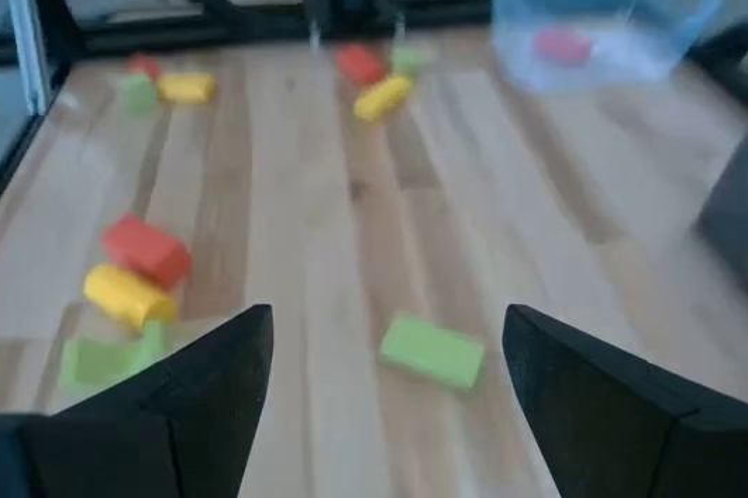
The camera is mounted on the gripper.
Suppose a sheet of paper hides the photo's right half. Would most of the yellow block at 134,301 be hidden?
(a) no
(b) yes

a

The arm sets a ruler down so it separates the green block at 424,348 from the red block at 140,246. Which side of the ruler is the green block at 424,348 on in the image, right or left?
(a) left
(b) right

b

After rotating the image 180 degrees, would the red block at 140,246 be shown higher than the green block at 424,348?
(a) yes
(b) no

b

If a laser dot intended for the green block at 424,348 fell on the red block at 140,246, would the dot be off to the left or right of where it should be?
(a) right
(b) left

b

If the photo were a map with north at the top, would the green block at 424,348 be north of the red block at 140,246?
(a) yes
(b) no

b

